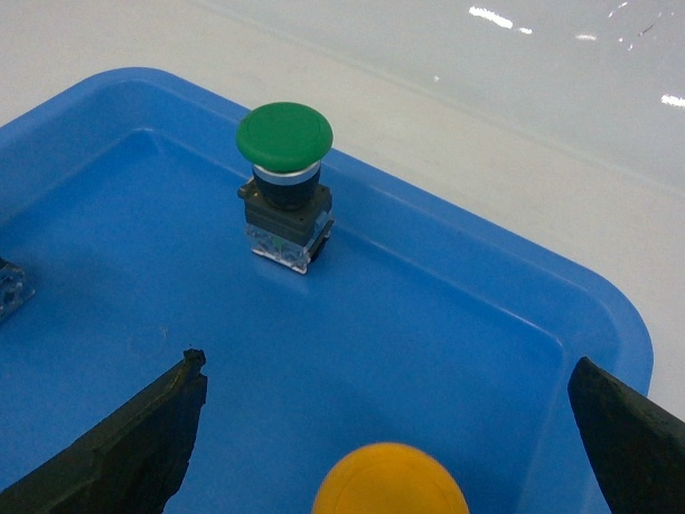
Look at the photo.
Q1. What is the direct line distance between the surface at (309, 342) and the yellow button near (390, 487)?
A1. roughly 10.6 centimetres

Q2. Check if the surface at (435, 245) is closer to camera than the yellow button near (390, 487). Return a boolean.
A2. false

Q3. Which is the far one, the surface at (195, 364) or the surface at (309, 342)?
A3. The surface at (309, 342).

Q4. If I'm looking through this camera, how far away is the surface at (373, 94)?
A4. It's roughly 33.1 centimetres from the lens.

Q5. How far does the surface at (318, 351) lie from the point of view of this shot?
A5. It's 20.2 centimetres away.

